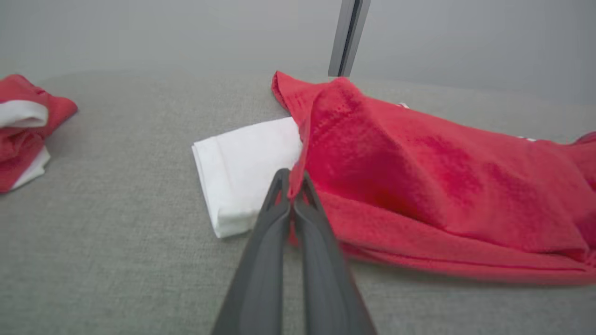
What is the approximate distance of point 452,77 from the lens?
635mm

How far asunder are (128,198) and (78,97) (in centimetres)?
19.1

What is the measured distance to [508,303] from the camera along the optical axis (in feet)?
0.404

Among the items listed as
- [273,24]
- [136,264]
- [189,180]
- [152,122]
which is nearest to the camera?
[136,264]

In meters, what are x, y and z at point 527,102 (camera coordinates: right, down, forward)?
(0.341, -0.087, 0.323)

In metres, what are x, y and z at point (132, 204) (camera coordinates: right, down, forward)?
(-0.110, 0.030, 0.150)

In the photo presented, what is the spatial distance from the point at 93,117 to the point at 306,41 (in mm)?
487

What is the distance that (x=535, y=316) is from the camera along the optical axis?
0.119 m

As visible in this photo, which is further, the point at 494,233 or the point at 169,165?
the point at 169,165

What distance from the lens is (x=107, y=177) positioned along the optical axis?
16.6 centimetres

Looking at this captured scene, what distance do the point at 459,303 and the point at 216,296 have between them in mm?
132

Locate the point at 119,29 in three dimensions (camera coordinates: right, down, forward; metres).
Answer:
(-0.428, -0.319, 0.530)

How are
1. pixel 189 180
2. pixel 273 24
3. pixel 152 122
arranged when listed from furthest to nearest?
pixel 273 24 > pixel 152 122 > pixel 189 180

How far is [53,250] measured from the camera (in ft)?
0.412

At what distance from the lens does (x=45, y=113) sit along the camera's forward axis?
0.157 meters

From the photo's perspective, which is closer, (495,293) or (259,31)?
(495,293)

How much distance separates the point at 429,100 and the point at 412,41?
385mm

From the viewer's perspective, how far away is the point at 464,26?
547 millimetres

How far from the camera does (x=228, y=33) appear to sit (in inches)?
21.60

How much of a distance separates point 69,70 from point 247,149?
755mm

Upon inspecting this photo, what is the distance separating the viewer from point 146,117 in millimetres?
224

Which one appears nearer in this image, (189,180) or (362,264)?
(362,264)

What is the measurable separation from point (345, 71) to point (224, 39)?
12.75 inches
